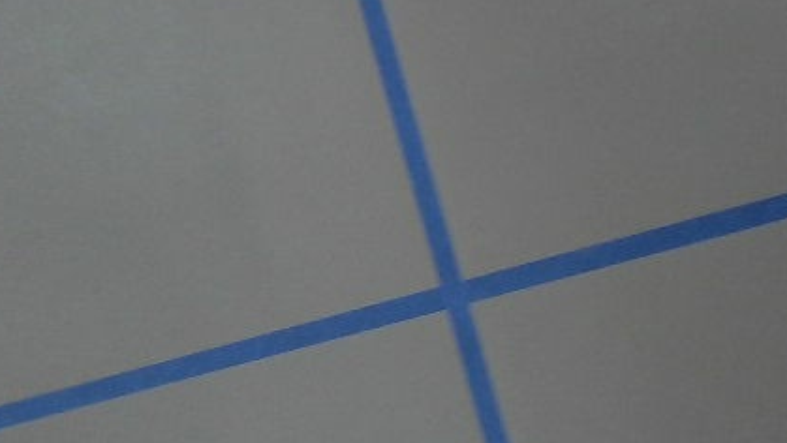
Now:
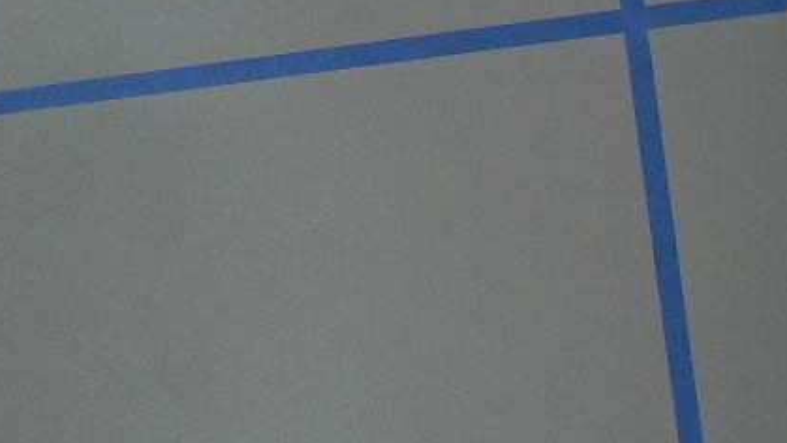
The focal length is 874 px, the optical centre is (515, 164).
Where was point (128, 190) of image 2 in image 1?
out of view
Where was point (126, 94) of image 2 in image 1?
[53, 409]
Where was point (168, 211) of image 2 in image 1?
out of view
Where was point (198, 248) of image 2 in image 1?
out of view
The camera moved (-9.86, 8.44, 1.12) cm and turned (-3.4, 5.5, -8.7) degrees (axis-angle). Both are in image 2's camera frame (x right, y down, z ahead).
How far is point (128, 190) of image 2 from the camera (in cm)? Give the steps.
Same point in image 1: out of view, so can't triangulate
Depth ≈ 37.5 cm
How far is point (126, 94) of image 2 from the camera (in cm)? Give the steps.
Same point in image 1: (53, 409)
Lens distortion: small
Without the rotation = (53, 409) rotated by (3.4, -5.5, 8.7) degrees = (-83, 285)
Parallax in x = -83 − 126 = -209 px
Pixels from centre = -83 − 515 = -598 px
Depth = (focal length × move right − pixels from centre × move ahead) ÷ parallax = (874 × (-9.86) − (-598) × 1.12) ÷ (-209) = (-8617.64 − (-669.76)) ÷ (-209) = -7947.88 ÷ (-209) = 38.0 cm
